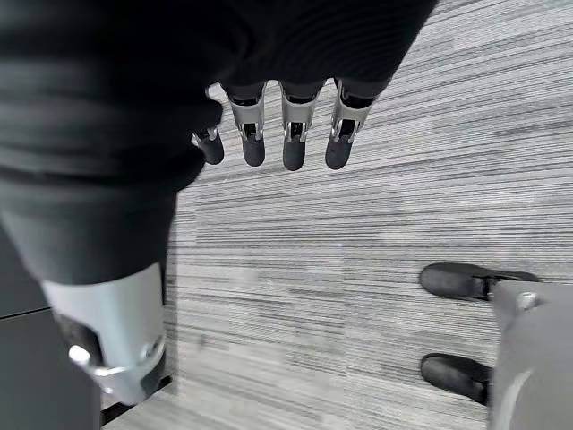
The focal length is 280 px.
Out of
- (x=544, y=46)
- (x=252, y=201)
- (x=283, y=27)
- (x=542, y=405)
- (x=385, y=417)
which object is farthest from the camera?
(x=252, y=201)

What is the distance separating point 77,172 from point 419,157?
612 mm

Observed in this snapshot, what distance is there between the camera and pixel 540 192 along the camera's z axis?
1.542 ft

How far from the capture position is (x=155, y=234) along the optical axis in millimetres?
63

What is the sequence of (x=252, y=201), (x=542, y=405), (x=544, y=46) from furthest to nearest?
1. (x=252, y=201)
2. (x=544, y=46)
3. (x=542, y=405)

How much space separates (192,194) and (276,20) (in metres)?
0.835

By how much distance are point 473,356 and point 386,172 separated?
0.378 meters

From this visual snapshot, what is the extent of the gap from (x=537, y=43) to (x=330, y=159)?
22.35 inches

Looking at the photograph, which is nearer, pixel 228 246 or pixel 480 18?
pixel 480 18

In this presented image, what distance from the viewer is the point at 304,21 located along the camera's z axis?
0.062m

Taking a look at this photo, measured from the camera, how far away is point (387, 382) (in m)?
0.584

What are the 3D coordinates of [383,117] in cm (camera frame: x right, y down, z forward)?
(22.9, -23.1, 58.2)

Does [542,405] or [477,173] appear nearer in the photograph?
[542,405]

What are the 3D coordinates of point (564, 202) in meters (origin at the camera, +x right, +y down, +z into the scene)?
(0.480, -0.046, 0.455)

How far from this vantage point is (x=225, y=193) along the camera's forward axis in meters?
0.790

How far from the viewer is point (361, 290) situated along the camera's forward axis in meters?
0.606

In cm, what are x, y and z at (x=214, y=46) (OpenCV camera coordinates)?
(-1.1, -3.6, 5.5)

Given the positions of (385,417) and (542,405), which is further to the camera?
(385,417)

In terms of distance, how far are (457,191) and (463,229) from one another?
7.2 centimetres

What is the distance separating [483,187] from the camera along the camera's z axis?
1.657 feet

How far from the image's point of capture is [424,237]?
1.802 feet

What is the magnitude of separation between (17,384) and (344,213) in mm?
732

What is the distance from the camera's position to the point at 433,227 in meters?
0.542
